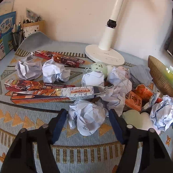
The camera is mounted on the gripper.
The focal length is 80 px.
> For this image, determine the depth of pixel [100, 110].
9 cm
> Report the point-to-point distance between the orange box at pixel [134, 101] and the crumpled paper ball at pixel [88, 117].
12 cm
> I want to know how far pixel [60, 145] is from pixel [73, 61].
19 cm
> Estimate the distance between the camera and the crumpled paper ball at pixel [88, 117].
9 cm
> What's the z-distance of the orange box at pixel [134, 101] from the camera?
15 cm
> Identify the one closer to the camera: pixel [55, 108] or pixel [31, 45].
pixel [55, 108]
